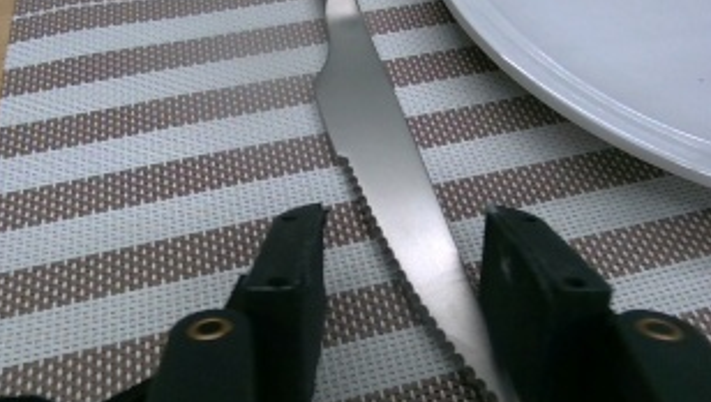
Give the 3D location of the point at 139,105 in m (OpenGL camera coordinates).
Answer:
(-0.060, 0.027, -0.140)

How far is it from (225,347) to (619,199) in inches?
4.08

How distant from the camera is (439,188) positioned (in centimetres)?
12.6

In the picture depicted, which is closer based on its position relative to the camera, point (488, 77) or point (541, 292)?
point (541, 292)

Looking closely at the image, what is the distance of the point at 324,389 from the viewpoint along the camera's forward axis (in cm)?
10.1

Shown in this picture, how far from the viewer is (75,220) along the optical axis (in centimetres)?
12.1

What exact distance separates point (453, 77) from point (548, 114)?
1.12 inches

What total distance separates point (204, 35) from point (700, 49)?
14.7 cm

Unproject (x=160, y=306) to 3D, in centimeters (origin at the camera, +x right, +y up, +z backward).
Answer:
(-4.3, -2.3, -11.0)

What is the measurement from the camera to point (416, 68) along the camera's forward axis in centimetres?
14.8

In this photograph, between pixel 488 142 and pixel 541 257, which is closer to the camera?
pixel 541 257

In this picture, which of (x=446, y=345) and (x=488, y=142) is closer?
(x=446, y=345)

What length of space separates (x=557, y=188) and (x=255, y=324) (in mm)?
87

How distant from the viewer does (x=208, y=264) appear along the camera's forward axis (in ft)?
0.377

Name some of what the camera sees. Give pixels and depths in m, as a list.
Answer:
- serrated blade [386, 160]: 0.125 m

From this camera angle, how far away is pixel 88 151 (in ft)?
0.432

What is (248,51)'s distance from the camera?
0.496 feet

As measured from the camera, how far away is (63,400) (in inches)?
3.88
